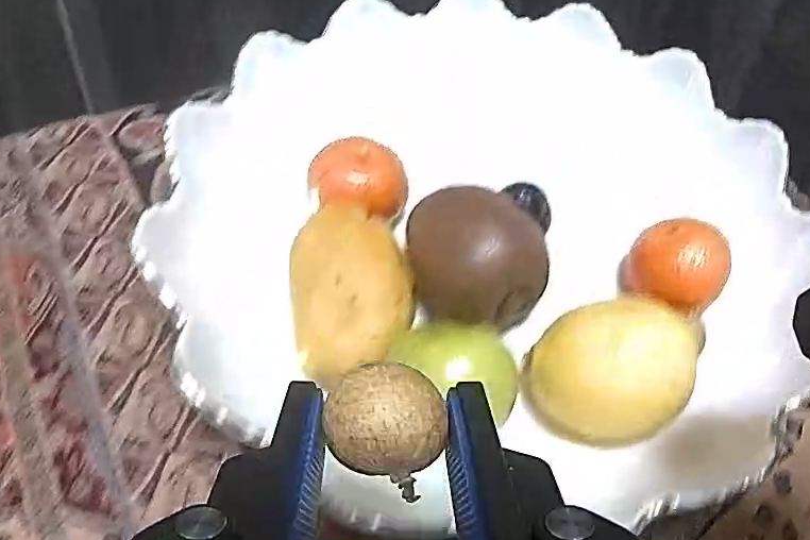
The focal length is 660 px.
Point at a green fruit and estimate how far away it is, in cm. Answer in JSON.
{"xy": [446, 355], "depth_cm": 21.3}
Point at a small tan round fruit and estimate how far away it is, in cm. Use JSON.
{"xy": [382, 417], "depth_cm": 10.9}
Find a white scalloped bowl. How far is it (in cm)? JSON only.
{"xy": [483, 96], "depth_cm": 34.4}
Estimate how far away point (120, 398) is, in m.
0.248
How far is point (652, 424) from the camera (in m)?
0.213
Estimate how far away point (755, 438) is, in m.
0.187
